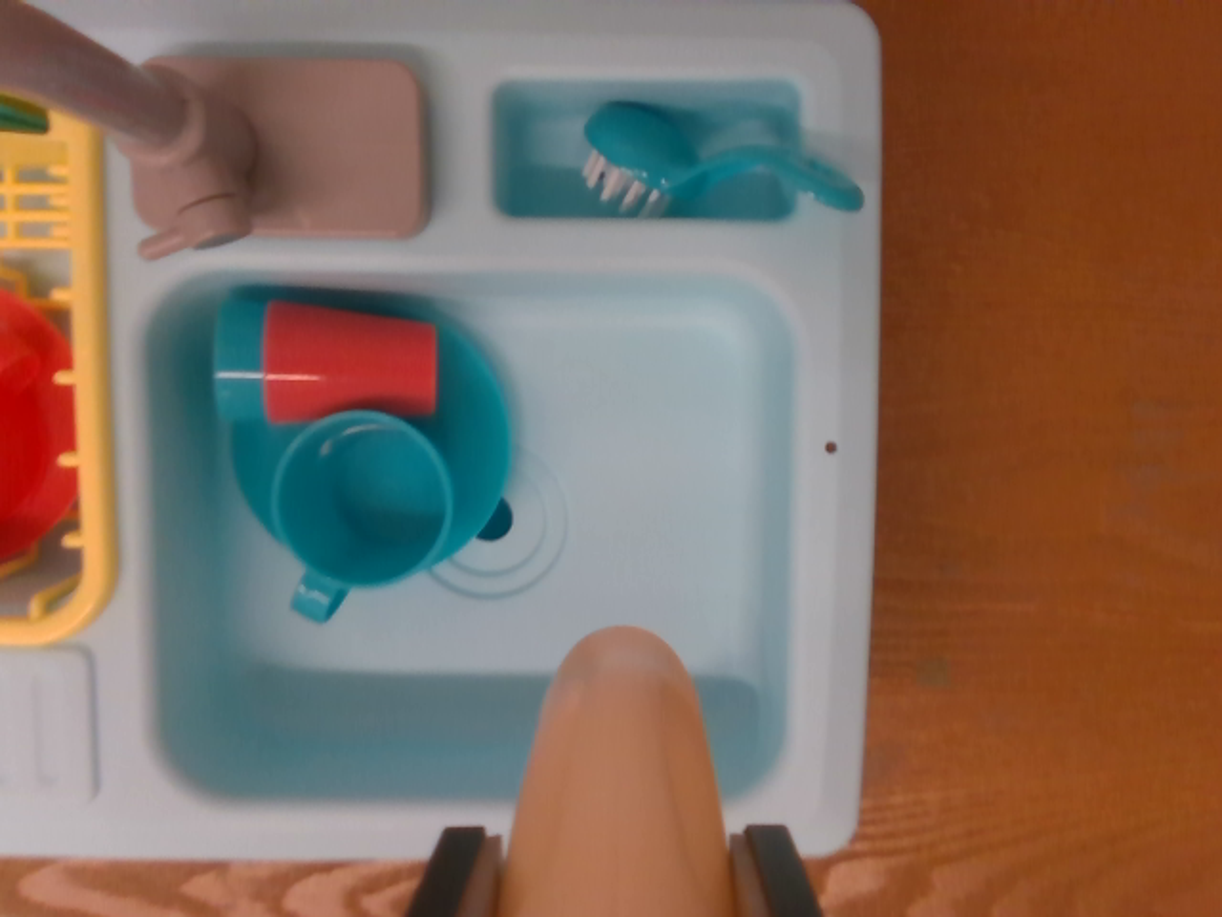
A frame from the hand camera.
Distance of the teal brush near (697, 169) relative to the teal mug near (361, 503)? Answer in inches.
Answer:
approximately 7 in
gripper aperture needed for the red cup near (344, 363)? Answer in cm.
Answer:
approximately 3 cm
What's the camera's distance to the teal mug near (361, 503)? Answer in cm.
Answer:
approximately 42 cm
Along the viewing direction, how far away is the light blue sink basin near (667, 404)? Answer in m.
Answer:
approximately 0.42 m
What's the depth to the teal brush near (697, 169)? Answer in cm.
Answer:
approximately 35 cm
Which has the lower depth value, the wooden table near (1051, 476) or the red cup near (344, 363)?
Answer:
the red cup
